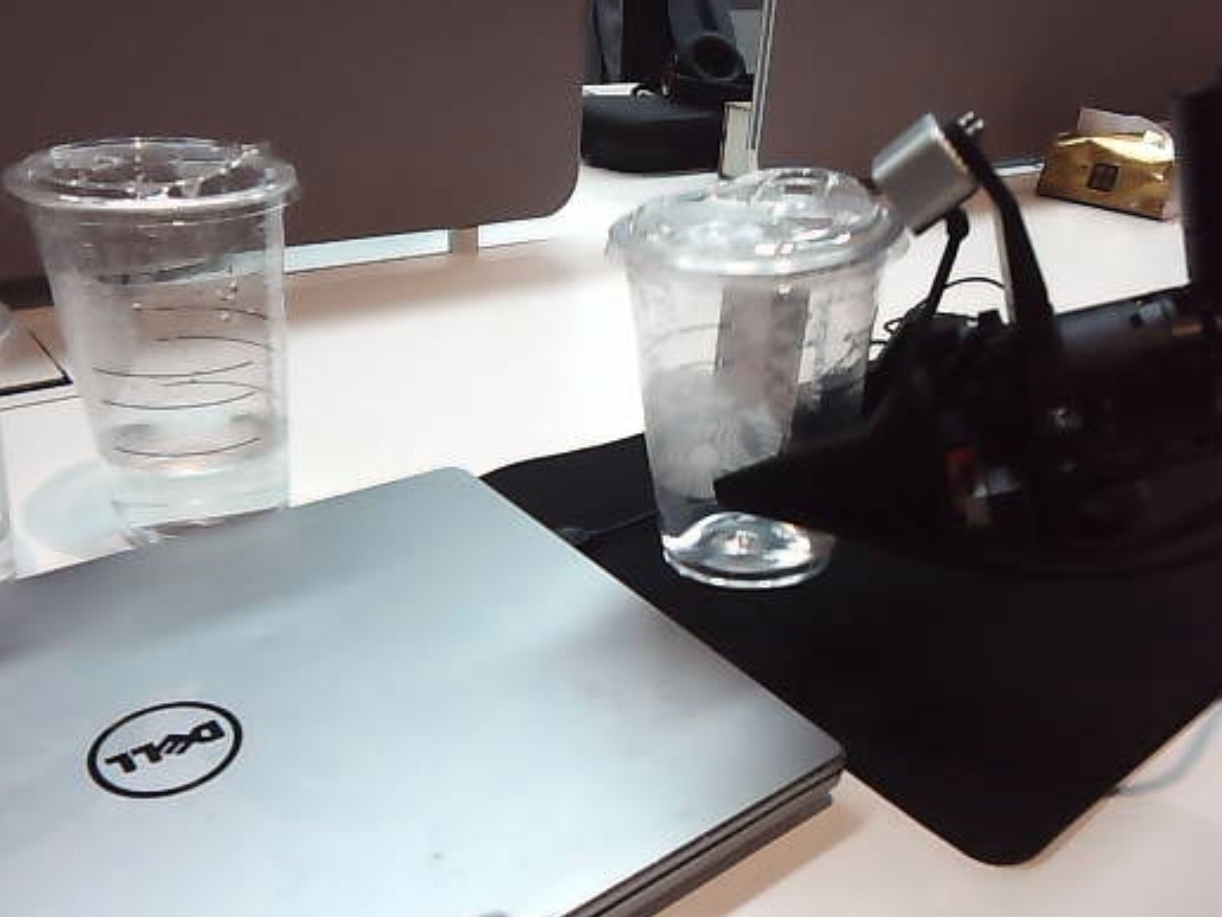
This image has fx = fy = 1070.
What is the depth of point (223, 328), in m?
0.386
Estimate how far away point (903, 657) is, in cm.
39.4
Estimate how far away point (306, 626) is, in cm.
36.3
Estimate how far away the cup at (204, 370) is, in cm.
38.9
